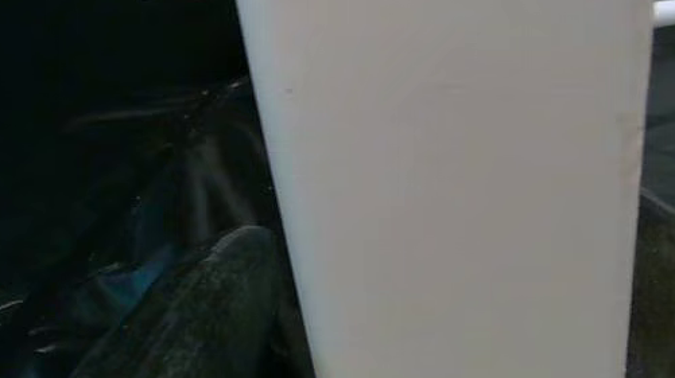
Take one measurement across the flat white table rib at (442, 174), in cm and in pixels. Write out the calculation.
Physical size: about 4.1 cm
Opposite edges: (272, 174), (640, 174)
Size in pixels = 640 - 272 = 368 px
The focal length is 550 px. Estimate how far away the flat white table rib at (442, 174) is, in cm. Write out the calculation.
Depth = focal length * physical size / size in pixels = 550 * 4.1 / 368 = 6.1 cm
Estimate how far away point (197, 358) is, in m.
0.066
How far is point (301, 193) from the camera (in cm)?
6.3
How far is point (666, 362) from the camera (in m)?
0.078
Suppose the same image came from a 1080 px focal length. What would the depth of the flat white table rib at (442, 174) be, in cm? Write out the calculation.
Depth = focal length * physical size / size in pixels = 1080 * 4.1 / 368 = 12.0 cm
